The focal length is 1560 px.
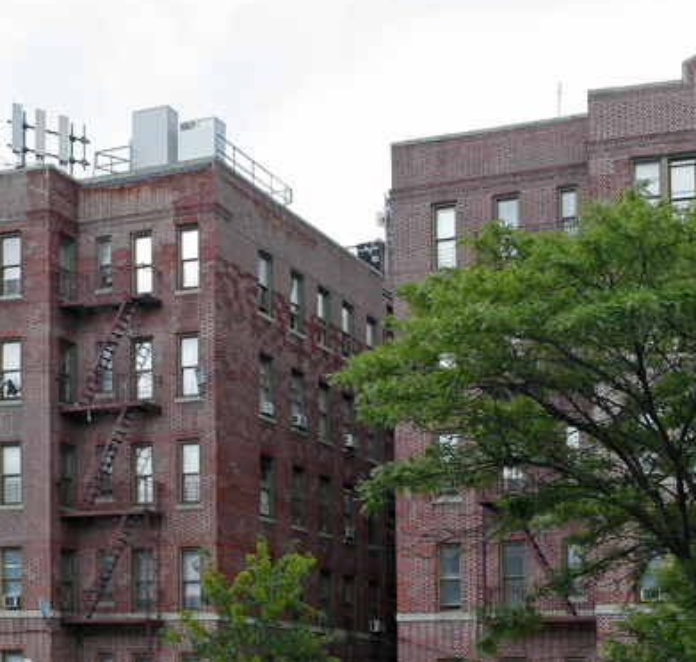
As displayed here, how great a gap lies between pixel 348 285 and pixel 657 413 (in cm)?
3441

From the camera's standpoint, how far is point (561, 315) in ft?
59.0

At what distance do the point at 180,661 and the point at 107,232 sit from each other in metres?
12.9

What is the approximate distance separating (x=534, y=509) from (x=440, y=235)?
21.9 meters

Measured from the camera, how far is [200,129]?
49.8m

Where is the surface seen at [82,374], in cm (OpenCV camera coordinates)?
(-779, 129, 4614)

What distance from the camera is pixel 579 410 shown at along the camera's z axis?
66.6ft

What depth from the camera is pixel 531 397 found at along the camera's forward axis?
20.0 m

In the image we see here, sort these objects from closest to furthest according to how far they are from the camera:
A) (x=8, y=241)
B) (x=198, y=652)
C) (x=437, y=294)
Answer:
(x=437, y=294)
(x=198, y=652)
(x=8, y=241)

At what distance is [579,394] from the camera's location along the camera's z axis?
20025 mm

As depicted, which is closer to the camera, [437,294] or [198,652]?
[437,294]

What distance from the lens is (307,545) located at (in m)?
49.6

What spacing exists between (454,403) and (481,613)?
12.4 ft

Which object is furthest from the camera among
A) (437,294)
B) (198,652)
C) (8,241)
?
(8,241)

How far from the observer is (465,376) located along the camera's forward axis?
1925 centimetres

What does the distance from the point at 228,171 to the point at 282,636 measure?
1439cm

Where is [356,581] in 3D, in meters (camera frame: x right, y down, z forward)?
(0.30, 8.53, 52.99)

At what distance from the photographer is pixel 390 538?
182 feet

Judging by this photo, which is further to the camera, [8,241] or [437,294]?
[8,241]

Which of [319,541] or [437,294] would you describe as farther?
[319,541]

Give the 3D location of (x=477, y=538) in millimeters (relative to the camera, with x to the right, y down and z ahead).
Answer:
(3332, 5318, 39822)

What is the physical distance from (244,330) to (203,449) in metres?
4.18

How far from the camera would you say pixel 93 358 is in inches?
1816
